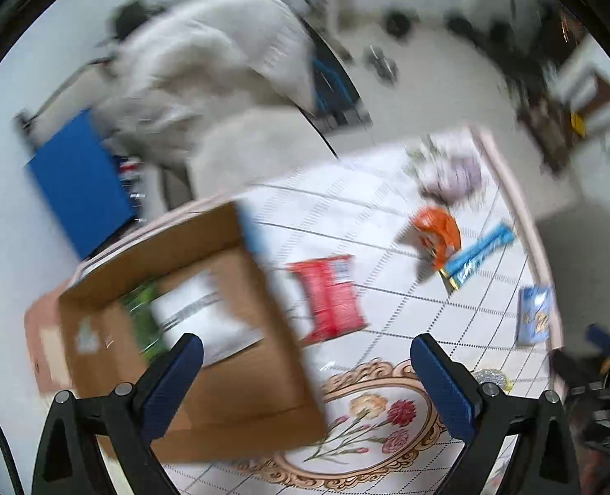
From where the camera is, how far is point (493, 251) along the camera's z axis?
0.326m

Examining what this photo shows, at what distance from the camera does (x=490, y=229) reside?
0.334 m

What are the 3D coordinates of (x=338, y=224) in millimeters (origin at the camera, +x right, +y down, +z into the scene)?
(46, -31, 344)

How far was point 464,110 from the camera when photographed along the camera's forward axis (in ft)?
3.969

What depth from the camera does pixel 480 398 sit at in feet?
0.185

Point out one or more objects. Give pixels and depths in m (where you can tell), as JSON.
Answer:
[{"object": "long blue packet", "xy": [480, 251], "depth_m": 0.318}, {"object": "white packet", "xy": [204, 311], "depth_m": 0.262}, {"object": "tablecloth", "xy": [387, 212], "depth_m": 0.345}, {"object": "blue board", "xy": [79, 183]}, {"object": "light blue packet", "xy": [534, 315]}, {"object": "orange packet", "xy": [436, 232], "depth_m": 0.291}]

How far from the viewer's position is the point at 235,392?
0.294 m

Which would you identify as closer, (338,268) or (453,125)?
(338,268)

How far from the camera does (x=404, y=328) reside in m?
0.311

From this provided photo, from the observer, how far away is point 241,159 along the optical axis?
710 mm

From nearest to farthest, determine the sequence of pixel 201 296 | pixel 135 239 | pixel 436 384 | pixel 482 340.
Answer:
pixel 436 384, pixel 201 296, pixel 482 340, pixel 135 239

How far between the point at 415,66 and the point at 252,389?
195.8 centimetres

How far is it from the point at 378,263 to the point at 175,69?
25.81 inches

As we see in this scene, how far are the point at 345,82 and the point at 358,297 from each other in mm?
1248

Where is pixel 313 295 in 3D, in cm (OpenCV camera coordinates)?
(1.0, 5.7, 29.8)

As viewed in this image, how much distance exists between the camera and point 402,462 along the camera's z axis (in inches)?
10.33

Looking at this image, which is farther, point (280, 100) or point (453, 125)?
point (453, 125)

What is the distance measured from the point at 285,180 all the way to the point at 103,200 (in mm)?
649
